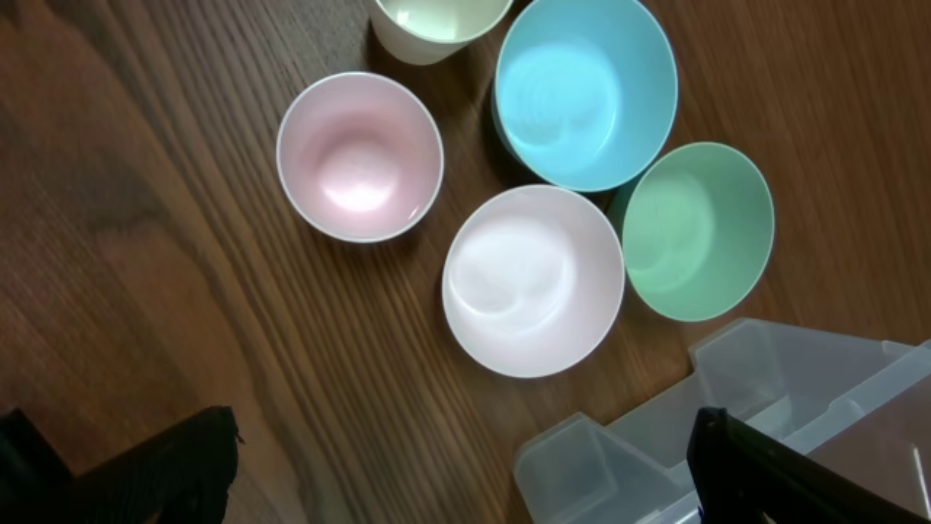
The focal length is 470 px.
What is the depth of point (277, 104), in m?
0.281
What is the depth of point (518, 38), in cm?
30.0
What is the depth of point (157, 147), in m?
0.270
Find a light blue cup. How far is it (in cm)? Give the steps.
Pixel: (586, 82)
Edge pixels: (495, 96), (677, 96)
Size in the image = 677 - 495 = 182 px
Real size ≈ 11.4 cm
Distance from the camera = focal length * real size / size in the image = 470 * 11.4 / 182 = 29.4 cm
